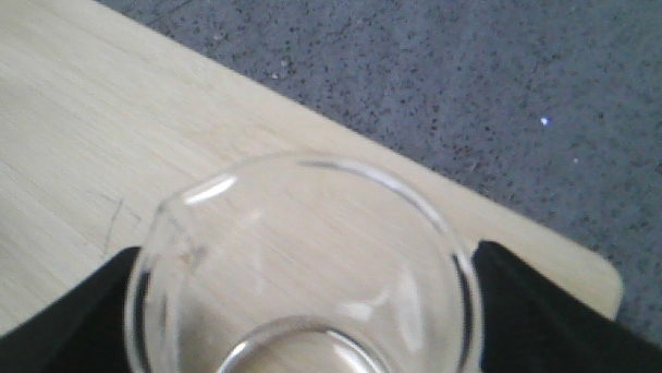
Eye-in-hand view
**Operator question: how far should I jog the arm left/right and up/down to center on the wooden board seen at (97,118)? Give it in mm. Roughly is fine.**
Left: 75 millimetres, up: 12 millimetres.

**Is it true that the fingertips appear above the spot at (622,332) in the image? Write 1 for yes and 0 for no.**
1.

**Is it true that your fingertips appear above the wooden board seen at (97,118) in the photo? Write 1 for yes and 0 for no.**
0.

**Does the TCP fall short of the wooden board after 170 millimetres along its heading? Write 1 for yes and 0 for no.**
0

